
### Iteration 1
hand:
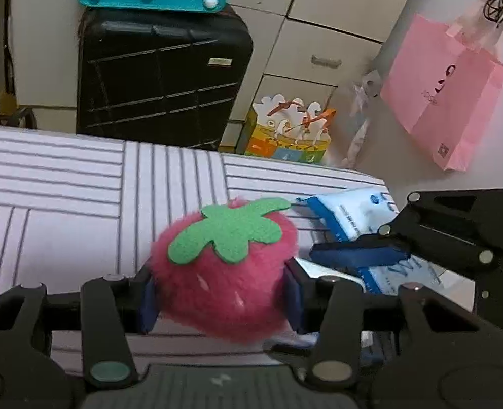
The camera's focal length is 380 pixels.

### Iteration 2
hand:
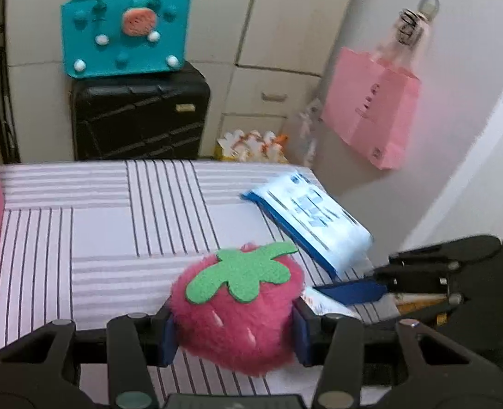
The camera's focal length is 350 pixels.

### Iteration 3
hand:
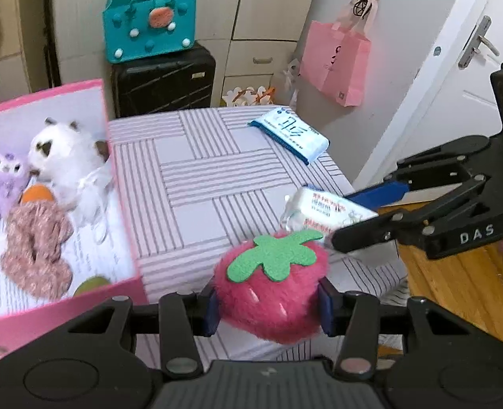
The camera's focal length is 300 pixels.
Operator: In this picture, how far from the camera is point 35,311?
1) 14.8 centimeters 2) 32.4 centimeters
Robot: 1
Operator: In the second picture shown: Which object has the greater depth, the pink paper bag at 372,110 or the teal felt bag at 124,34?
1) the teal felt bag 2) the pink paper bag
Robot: 2
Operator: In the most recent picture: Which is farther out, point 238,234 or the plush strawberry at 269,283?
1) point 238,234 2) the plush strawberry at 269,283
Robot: 1
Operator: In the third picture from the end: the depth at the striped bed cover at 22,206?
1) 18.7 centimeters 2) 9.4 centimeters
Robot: 1
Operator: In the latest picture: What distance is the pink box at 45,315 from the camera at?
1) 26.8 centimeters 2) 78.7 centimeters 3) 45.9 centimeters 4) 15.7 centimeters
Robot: 4
